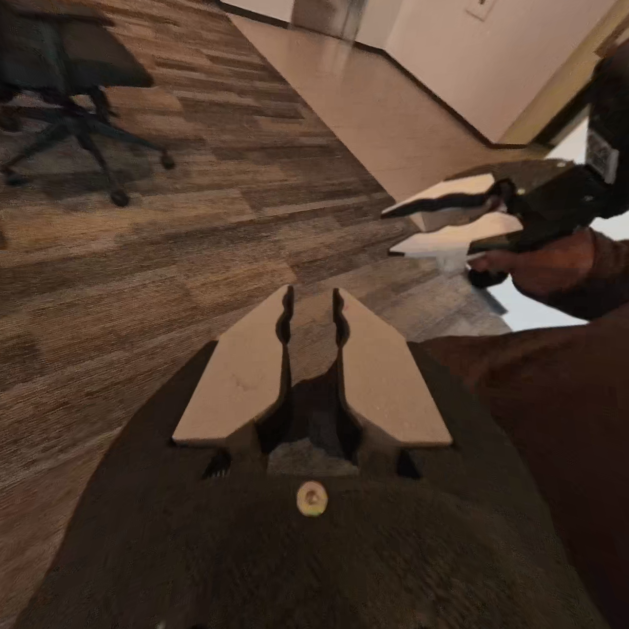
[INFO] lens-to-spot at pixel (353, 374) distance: 0.3 feet.
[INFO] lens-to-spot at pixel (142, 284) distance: 3.6 feet.
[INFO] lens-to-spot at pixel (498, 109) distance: 11.6 feet.
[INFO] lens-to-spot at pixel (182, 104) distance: 5.9 feet.
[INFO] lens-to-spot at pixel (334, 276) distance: 4.8 feet.
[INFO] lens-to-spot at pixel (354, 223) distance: 5.8 feet.
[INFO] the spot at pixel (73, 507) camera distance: 2.3 feet.
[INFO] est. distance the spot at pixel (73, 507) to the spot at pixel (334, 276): 4.3 feet.
